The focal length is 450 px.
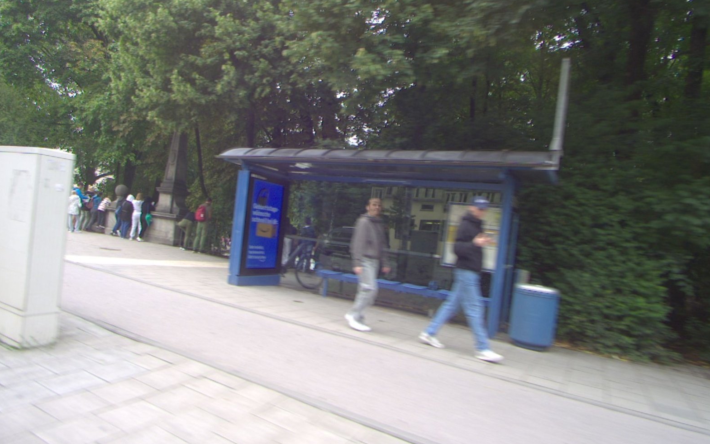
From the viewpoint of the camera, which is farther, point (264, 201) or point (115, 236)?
point (115, 236)

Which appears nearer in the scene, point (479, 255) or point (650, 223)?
point (479, 255)

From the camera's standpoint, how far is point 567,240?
735 centimetres

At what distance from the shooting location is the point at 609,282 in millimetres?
6754

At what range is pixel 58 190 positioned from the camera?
12.2 feet

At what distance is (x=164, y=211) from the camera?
15089 mm

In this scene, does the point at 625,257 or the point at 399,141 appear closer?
the point at 625,257

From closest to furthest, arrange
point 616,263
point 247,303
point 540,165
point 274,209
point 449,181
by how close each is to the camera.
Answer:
point 540,165, point 247,303, point 616,263, point 449,181, point 274,209

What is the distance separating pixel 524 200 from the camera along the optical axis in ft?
26.3

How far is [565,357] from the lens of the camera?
19.8ft

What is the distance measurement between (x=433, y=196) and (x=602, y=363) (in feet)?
12.6

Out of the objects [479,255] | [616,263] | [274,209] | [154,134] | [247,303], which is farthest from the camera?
[154,134]

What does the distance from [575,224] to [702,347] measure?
2.80 m

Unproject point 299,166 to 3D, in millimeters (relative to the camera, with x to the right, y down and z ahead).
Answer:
(-1169, -1098, 9265)

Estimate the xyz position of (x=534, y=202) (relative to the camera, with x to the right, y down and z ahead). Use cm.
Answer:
(305, -31, 790)

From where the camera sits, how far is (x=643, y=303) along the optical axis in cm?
658

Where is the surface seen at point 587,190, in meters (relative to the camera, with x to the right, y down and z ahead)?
(3.56, -0.46, 7.15)

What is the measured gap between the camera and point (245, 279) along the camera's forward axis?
329 inches

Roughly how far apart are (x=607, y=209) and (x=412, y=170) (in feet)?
10.1

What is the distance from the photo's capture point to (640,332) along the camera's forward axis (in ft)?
21.8

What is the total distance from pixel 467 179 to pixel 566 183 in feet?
4.90

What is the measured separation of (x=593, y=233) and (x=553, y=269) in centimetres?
109

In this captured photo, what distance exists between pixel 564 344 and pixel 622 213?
2094 mm
